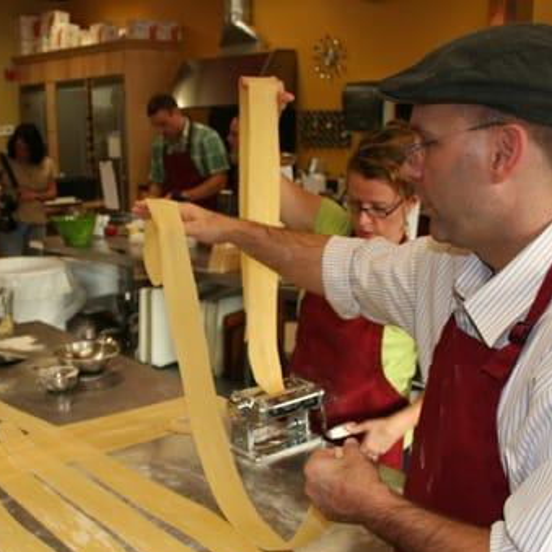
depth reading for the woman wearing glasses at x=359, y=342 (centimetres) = 223
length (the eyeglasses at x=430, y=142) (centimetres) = 14
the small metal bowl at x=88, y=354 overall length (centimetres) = 14
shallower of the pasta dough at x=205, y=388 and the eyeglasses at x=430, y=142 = eyeglasses
